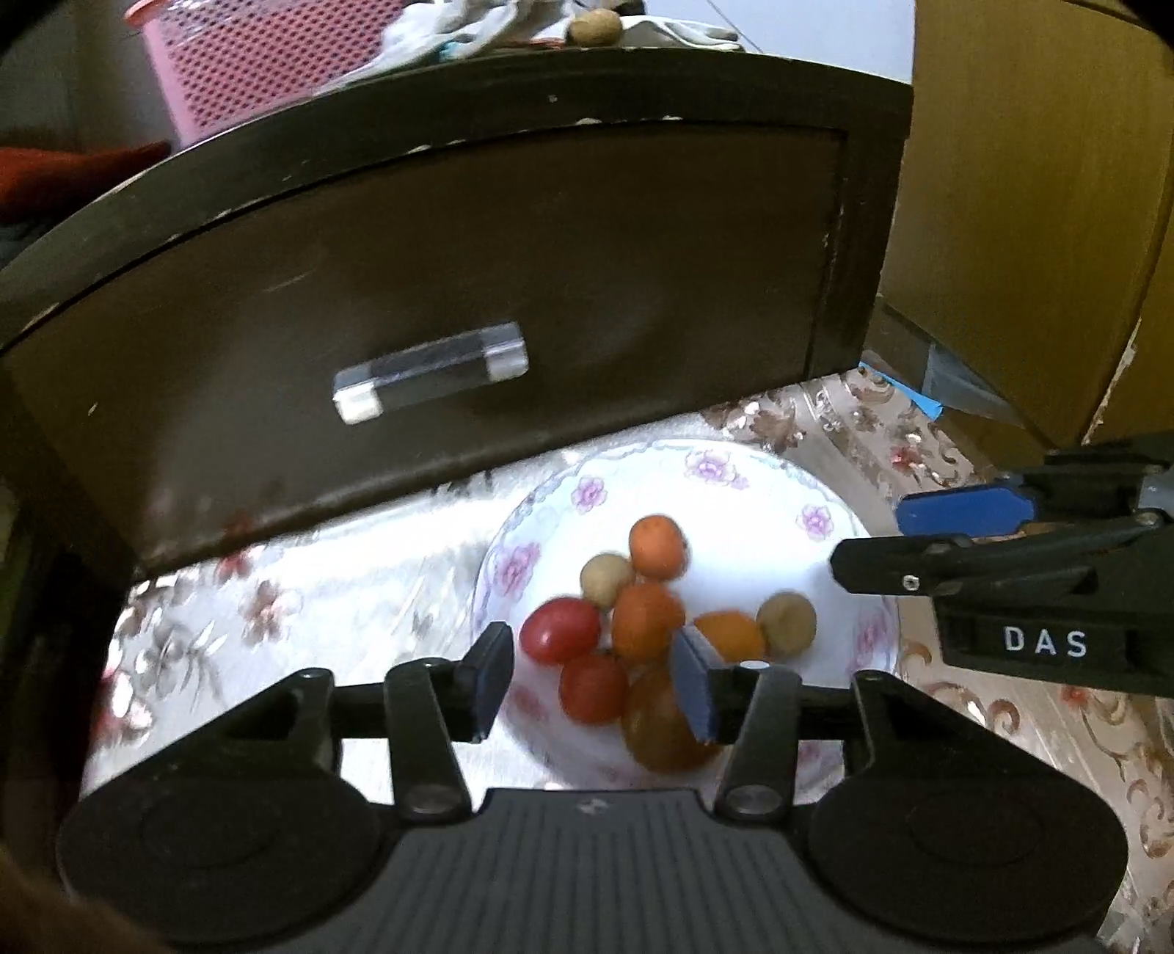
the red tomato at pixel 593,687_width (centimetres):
3
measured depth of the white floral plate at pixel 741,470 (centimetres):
27
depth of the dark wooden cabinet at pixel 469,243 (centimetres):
21
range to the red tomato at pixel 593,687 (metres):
0.20
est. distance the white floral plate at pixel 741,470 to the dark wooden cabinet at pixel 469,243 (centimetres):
17
